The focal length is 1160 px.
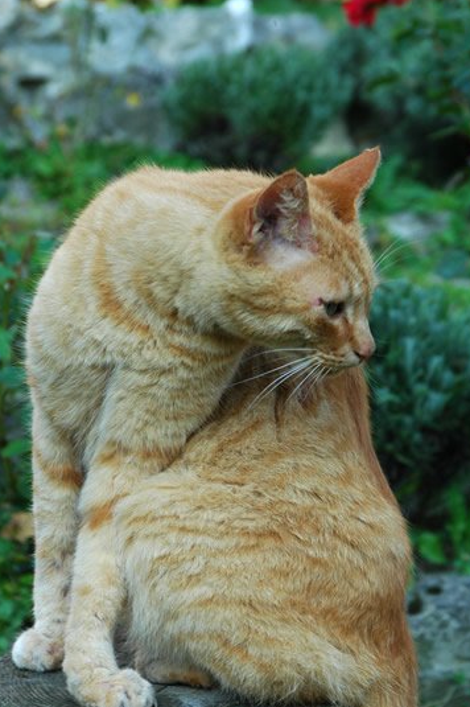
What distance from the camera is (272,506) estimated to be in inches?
108

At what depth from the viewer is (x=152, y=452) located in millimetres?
2804

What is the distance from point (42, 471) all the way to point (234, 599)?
0.64 meters

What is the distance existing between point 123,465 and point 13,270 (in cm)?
146

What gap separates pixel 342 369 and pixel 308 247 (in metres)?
0.30

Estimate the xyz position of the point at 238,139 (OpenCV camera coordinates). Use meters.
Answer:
(0.03, -1.64, 8.91)

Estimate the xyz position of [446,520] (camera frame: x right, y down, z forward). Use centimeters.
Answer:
(87, 68, 475)

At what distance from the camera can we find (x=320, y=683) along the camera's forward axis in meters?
2.64

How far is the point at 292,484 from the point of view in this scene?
277 cm

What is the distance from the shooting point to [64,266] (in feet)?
9.37

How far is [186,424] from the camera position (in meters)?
2.81

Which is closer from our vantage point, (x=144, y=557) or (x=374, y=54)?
(x=144, y=557)

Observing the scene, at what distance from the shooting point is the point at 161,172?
3011 millimetres

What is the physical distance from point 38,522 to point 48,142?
6174 millimetres

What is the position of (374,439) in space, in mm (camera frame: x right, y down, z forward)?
(533, 328, 4426)

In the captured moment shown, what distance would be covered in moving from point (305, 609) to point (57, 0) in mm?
7569

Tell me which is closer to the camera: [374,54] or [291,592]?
[291,592]

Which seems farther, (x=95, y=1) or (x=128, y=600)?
(x=95, y=1)

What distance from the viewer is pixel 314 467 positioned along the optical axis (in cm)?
279

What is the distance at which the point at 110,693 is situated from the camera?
2585mm

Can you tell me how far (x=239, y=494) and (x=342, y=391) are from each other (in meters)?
0.40
